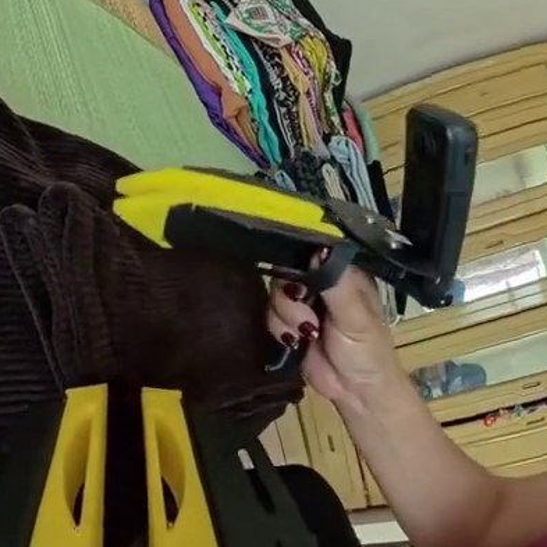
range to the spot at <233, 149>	1.09 m
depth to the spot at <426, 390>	2.08 m
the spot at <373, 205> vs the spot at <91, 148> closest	the spot at <91, 148>
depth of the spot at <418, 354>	2.13 m
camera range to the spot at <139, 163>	0.54 m
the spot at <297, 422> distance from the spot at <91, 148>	2.28 m
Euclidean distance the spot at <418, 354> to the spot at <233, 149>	1.55 m
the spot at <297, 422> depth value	2.36 m
